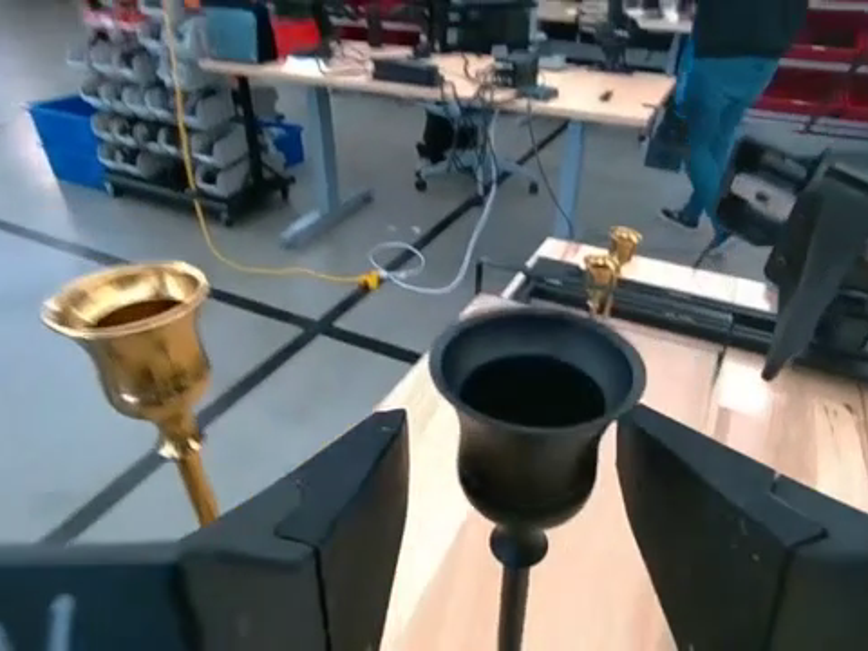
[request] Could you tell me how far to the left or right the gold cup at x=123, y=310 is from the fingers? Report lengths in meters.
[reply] left 0.086 m
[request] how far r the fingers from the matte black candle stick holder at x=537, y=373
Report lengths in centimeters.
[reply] approximately 1.2 cm
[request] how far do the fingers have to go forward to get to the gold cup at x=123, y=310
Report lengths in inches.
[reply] approximately 1.0 in
